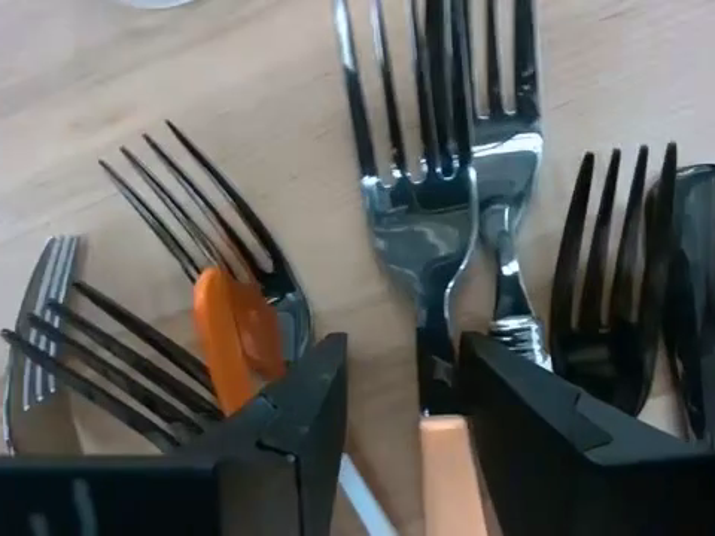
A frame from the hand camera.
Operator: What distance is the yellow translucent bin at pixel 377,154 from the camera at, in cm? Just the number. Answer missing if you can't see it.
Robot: missing
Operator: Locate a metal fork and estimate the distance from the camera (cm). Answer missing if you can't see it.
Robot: 401,168, 10.2 cm
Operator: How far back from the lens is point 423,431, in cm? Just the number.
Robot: 10.5
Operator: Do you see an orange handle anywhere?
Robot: Yes.
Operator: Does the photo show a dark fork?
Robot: Yes.
